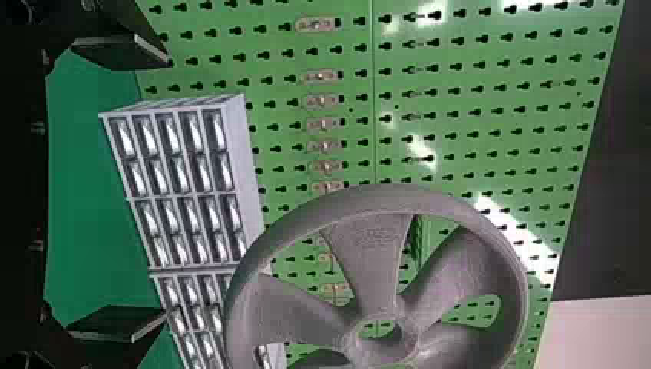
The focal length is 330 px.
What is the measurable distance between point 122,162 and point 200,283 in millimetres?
290

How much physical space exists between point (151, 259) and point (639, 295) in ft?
4.579

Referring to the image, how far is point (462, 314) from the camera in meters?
0.943

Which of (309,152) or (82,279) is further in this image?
(309,152)

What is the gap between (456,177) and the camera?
78.1cm

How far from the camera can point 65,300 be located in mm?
487

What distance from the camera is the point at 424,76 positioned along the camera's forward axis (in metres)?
0.692

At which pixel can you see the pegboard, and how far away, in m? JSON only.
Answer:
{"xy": [462, 71], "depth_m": 0.689}

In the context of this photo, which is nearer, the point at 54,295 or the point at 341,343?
the point at 341,343

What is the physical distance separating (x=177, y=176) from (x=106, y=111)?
16.7 centimetres

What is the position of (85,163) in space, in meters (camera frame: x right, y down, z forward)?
(-0.392, -0.038, 0.541)

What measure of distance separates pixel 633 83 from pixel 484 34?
0.414 m

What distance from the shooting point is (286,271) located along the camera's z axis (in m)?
0.879

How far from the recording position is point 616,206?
893 millimetres

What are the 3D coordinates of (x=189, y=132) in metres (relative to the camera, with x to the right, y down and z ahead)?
(-0.238, -0.095, 0.588)

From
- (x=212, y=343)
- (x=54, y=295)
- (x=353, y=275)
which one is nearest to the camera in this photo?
(x=353, y=275)

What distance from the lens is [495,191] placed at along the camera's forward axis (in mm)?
795

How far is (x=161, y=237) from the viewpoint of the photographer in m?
0.660
